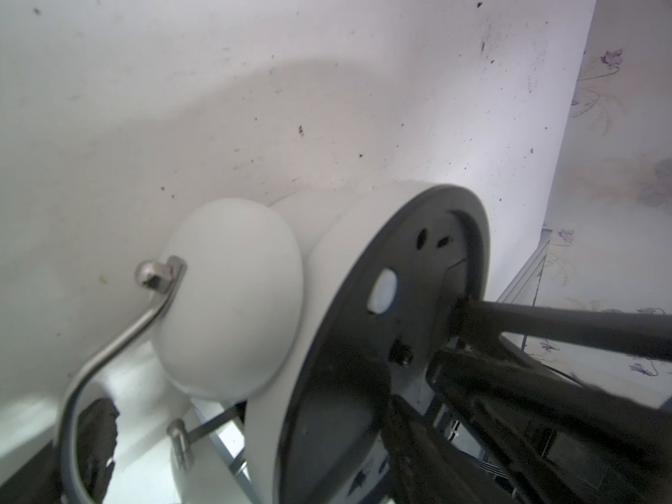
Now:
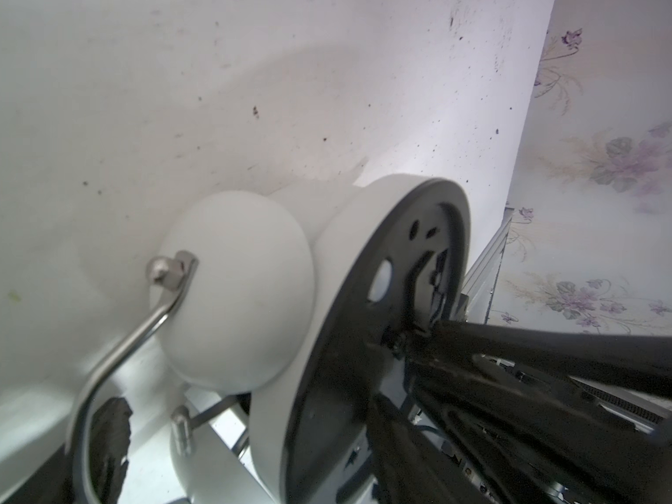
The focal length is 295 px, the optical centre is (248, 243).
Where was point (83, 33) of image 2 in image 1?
[171, 67]
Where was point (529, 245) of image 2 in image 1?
[570, 269]
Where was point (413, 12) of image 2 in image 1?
[445, 39]
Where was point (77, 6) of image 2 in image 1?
[168, 46]
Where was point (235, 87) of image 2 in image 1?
[284, 109]
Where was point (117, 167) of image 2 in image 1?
[187, 176]
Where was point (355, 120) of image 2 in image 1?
[389, 138]
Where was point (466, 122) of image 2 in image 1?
[498, 142]
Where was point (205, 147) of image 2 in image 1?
[258, 161]
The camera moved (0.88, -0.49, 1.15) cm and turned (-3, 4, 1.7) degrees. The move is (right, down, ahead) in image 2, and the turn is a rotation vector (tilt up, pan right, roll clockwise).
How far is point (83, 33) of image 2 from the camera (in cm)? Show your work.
Same point in image 1: (171, 67)
Lens distortion: small, but non-square pixels can throw off triangulation
Depth ≈ 6.6 cm
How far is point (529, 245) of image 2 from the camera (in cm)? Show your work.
Same point in image 1: (570, 269)
Lens distortion: small
Corrected for the turn = (570, 269) rotated by (3, -4, -1.7) degrees = (528, 244)
Disparity in x = 528 − 529 = -1 px, too small to triangulate
Depth ≈ 51.1 cm
